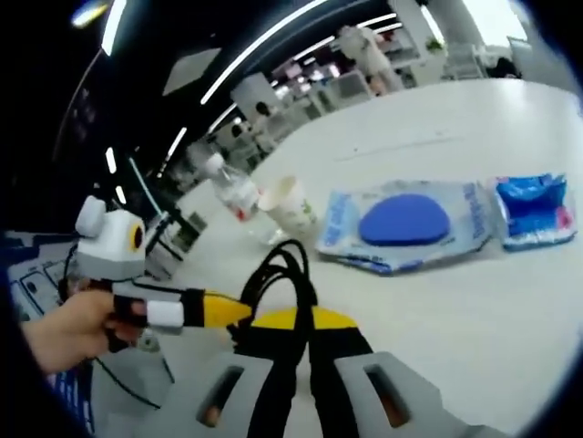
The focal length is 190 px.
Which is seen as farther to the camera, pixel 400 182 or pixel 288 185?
pixel 288 185

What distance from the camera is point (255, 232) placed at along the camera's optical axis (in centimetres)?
32.3

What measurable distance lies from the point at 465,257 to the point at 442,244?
0.030 metres

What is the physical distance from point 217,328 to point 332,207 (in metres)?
0.259

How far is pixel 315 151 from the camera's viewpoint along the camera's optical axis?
1.852ft

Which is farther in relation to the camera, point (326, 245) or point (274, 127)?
point (274, 127)

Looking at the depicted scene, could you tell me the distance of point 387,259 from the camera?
0.184 metres

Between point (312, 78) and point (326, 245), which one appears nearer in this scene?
point (326, 245)

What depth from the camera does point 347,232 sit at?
0.239 metres

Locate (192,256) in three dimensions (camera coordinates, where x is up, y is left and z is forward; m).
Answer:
(-0.107, 0.337, 0.530)

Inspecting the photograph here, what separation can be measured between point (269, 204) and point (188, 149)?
17.439ft

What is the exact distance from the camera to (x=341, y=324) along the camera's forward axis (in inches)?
3.26

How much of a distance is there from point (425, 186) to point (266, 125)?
3178mm

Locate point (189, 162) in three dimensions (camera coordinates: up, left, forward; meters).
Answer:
(1.596, 2.962, 4.389)

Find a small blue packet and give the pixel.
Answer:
(531,208)

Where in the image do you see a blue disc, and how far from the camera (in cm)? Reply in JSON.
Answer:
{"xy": [405, 224], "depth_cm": 19.4}

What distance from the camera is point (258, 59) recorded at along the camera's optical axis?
11.295 ft

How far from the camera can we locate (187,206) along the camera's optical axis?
5.885 feet

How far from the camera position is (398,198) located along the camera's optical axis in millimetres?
223
